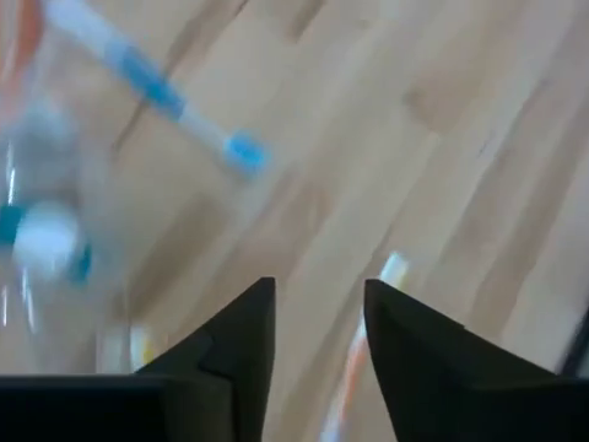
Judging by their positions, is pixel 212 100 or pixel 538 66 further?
pixel 538 66

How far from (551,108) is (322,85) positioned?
0.201m

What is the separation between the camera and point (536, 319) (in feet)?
1.055

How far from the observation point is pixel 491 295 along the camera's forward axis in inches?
12.31

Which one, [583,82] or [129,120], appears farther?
[583,82]

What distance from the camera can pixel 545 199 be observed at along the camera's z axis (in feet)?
1.082

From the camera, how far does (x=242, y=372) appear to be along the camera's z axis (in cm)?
6.4

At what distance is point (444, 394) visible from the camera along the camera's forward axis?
64mm

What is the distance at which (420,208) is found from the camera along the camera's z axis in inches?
11.90

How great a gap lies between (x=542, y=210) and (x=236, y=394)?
0.343m

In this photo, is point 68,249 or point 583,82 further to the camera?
point 583,82

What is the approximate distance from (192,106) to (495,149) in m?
0.237

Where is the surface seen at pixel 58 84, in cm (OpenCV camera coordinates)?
(-15.0, -8.7, 24.6)

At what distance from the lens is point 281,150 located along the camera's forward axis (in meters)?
0.279

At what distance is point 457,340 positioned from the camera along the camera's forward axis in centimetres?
7.1

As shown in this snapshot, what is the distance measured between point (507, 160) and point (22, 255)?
35.5cm

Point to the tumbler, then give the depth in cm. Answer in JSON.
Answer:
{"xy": [11, 233], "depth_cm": 23.5}

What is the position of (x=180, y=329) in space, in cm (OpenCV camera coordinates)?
(-7.4, 7.1, 25.6)
